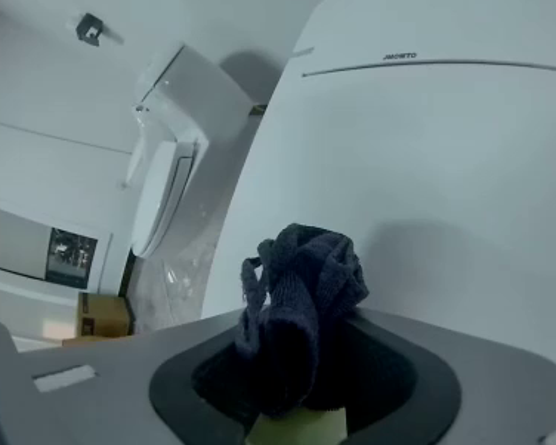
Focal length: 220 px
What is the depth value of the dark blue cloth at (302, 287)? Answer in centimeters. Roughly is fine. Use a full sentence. In camera coordinates, the dark blue cloth at (302, 287) has a depth of 9 centimeters.
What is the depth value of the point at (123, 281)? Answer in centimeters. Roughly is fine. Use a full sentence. In camera coordinates, the point at (123, 281) has a depth of 220 centimeters.
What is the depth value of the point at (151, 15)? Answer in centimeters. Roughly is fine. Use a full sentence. In camera coordinates, the point at (151, 15) has a depth of 61 centimeters.
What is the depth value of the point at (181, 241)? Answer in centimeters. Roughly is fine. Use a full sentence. In camera coordinates, the point at (181, 241) has a depth of 78 centimeters.
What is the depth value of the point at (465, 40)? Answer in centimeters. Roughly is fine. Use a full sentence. In camera coordinates, the point at (465, 40) has a depth of 11 centimeters.
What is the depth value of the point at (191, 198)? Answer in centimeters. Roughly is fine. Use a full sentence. In camera coordinates, the point at (191, 198) has a depth of 71 centimeters.
